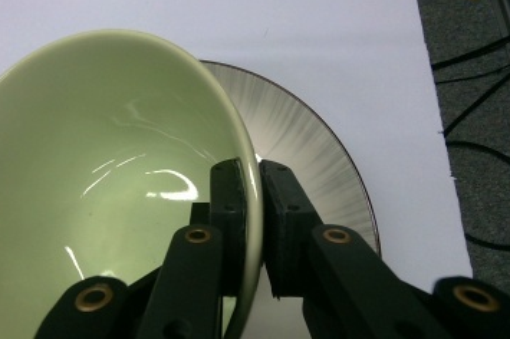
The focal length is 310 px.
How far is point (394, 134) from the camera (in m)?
0.158
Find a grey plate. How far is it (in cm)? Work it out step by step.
Position in the image: (319, 154)
Edge pixels: (212, 61), (375, 221)
Apparent span = √((375 - 212)² + (221 - 61)²) = 228 px
True span ≈ 10.5 cm
Depth = focal length × true span / apparent span = 310 × 10.5 / 228 = 14.3 cm
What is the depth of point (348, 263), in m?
0.060
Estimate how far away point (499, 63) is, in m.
0.873
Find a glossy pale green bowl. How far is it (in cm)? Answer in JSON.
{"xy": [81, 188], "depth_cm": 17.1}
